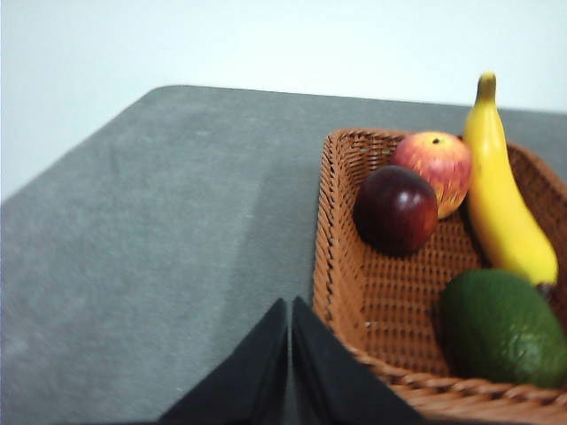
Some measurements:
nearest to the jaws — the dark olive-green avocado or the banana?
The dark olive-green avocado.
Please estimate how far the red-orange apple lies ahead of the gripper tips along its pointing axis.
21.4cm.
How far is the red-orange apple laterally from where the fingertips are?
Right 11.6cm.
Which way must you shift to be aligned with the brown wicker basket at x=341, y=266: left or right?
Right.
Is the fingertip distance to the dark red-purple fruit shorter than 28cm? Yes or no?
Yes.
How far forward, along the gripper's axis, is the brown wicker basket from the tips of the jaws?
10.5cm.
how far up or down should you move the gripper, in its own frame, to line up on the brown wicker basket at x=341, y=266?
Down 4.1cm.
